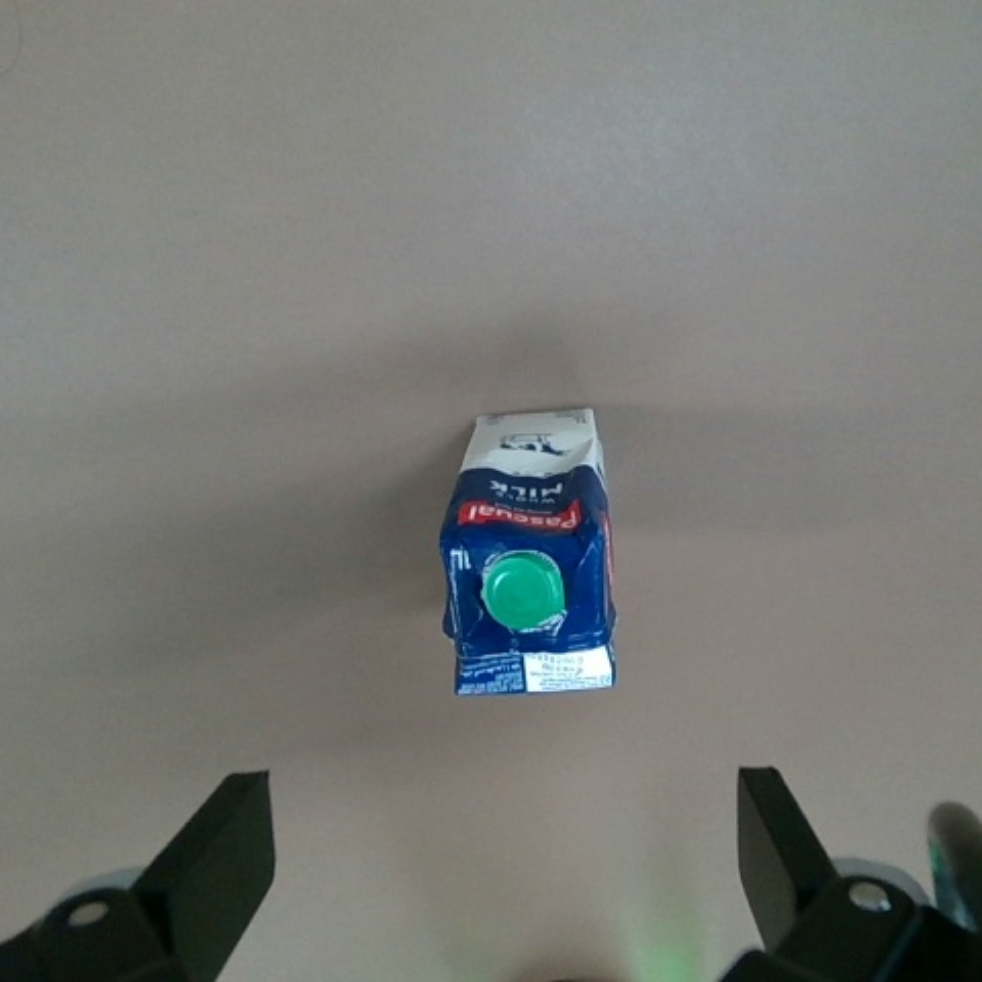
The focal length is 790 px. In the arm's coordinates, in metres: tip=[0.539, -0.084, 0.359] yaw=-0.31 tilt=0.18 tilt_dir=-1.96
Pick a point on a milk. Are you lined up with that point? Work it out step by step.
Milk: pixel (528, 584)
Spot straight below the gripper: (538, 466)
Offset right in the picture ≈ -0.001 m
Offset up in the picture ≈ -0.022 m
Picture right, in the arm's axes = (cos(yaw), sin(yaw)) = (cos(-0.31), sin(-0.31)) = (0.952, -0.305)
Picture up, in the arm's axes = (-sin(yaw), cos(yaw)) = (0.305, 0.952)
Move = offset right · picture right + offset up · picture up = -0.001 · (0.952, -0.305) + (-0.022) · (0.305, 0.952) = (-0.008, -0.021) m
New position = tip + move = (0.539, -0.084) + (-0.008, -0.021) = (0.531, -0.105) m
Distance to move = √((-0.008)² + (-0.021)²) = 0.022 m
Lined up (within 0.02 m)? 0.022 ≥ 0.02, so no
